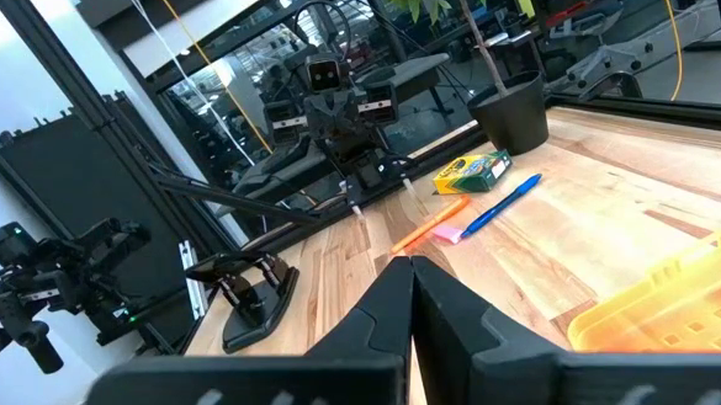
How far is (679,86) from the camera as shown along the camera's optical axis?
236.7 centimetres

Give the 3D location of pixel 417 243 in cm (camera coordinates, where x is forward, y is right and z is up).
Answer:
(52.5, 7.6, -5.4)

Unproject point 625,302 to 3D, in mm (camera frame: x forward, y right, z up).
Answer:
(281, 194, -73)

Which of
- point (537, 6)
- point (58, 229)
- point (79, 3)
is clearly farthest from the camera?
point (79, 3)

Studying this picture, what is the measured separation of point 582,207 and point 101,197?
3.237 meters

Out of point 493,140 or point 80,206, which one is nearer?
point 493,140

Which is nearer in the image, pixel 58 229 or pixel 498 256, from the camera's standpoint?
pixel 498 256

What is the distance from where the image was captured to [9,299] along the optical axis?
0.637m

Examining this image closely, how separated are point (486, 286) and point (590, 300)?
97mm

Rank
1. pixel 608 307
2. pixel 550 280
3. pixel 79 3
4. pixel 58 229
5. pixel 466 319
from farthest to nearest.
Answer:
1. pixel 79 3
2. pixel 58 229
3. pixel 550 280
4. pixel 608 307
5. pixel 466 319

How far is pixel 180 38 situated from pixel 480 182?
3.623 m

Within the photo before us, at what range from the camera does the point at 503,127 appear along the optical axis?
1.911ft

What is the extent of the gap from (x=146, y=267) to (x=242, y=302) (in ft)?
8.798

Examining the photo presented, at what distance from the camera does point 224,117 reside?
3.668m

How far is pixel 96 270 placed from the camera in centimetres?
77.8

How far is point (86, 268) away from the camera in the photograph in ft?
2.518

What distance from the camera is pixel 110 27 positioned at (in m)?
3.344

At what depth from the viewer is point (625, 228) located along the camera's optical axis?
35.0 cm

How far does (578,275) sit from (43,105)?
3.821m

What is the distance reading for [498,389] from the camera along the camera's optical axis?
0.158 ft

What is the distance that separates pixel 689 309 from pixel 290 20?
12.206 ft

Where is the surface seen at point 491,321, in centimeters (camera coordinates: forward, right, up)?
(6.7, 2.2, -2.0)

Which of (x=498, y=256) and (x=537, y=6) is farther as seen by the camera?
(x=537, y=6)
